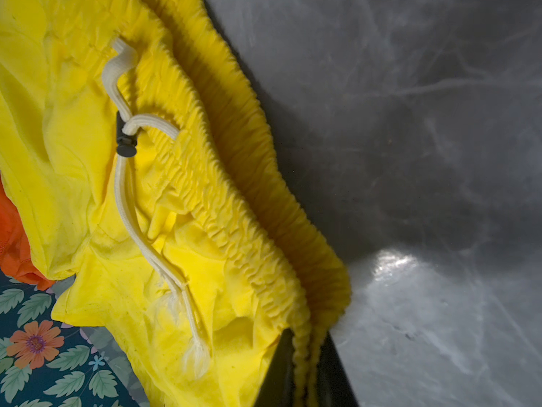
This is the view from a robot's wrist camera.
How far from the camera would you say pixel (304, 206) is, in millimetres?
116
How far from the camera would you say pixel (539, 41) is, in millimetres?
52
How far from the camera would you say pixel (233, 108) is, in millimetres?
112
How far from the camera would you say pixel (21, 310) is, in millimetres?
712
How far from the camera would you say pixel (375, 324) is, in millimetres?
118
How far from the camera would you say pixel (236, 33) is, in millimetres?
103
